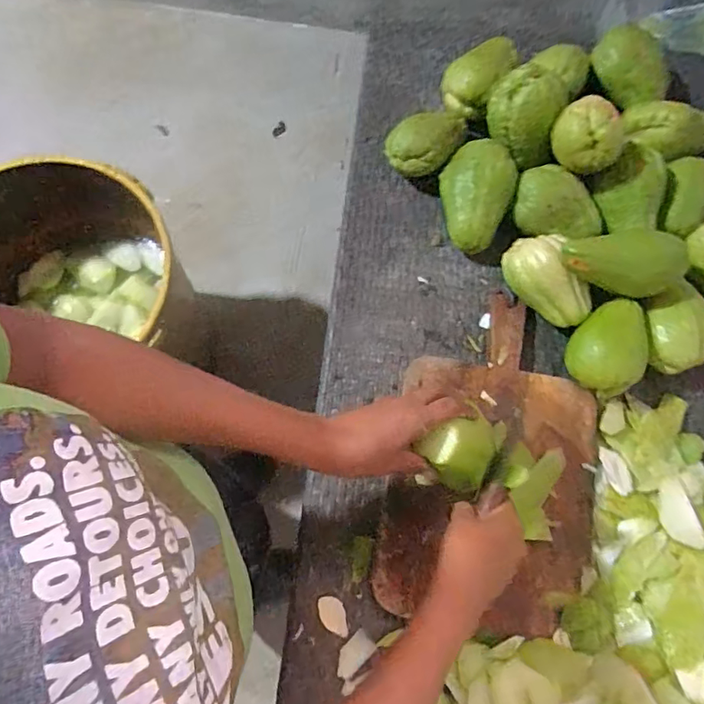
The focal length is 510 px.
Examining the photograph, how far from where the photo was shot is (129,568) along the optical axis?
8.05 inches

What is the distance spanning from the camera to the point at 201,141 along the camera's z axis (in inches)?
62.89

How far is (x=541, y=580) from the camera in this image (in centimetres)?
55.3

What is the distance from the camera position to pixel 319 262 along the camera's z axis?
151.6 cm

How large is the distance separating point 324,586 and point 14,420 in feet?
1.536

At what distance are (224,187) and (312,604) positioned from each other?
53.62 inches

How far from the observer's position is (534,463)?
569mm

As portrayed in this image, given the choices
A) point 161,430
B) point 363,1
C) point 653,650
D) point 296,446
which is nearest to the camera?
point 161,430

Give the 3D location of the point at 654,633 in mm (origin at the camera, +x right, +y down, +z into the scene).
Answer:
(303, 282, 507)

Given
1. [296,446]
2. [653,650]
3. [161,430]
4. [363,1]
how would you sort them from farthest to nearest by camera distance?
[363,1]
[653,650]
[296,446]
[161,430]

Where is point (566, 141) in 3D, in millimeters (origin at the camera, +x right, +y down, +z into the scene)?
(253, -248, 598)

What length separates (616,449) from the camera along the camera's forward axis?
1.952 ft

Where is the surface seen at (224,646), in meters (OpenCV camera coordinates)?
(-0.066, 0.151, 0.259)

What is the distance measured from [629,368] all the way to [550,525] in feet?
0.656

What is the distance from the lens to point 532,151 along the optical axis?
0.651m

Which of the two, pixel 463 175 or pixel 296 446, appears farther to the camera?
pixel 463 175

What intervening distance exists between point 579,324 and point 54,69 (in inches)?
70.63

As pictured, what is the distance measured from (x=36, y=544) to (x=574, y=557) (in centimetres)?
54.5

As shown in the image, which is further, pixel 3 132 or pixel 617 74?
pixel 3 132

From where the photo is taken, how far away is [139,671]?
0.191 meters

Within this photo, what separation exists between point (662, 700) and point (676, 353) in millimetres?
363

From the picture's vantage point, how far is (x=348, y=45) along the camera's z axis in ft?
5.264

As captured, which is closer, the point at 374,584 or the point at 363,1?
the point at 374,584
